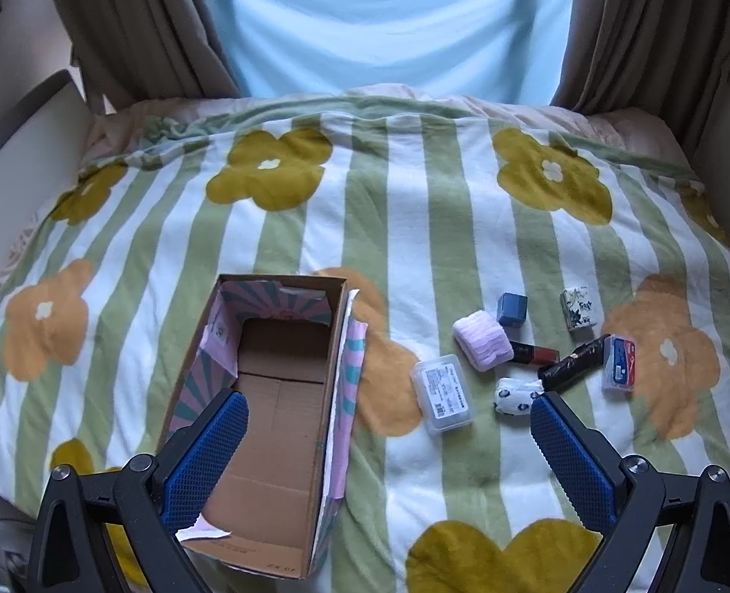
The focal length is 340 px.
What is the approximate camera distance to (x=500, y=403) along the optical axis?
396mm

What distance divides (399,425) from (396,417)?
0.037 ft

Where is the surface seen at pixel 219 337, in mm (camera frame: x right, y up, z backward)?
(-196, -54, -418)

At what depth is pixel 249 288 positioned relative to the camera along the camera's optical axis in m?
0.430

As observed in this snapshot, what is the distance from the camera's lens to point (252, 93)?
99.2 cm

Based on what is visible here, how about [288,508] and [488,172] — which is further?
[488,172]

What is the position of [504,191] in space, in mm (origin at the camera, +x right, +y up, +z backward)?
(260, 199, -569)

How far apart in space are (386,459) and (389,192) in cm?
44.2

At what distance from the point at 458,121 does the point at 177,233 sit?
649 mm

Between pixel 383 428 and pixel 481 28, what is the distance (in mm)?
1068

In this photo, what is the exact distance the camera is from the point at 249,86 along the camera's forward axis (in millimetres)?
974

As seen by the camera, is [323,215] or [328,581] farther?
[323,215]

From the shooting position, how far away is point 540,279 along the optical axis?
0.492m

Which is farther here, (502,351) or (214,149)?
(214,149)

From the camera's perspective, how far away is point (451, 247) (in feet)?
1.766

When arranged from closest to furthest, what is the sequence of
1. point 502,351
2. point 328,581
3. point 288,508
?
point 328,581, point 288,508, point 502,351

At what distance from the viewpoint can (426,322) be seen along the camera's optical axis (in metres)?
0.481

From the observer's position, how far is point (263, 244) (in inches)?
21.99

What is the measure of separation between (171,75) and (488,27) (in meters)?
1.041

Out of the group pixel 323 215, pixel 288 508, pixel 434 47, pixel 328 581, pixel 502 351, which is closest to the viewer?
pixel 328 581

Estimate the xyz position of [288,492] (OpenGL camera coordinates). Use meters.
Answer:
(-0.095, -0.235, -0.345)

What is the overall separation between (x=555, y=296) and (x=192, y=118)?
1063mm

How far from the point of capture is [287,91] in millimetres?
989
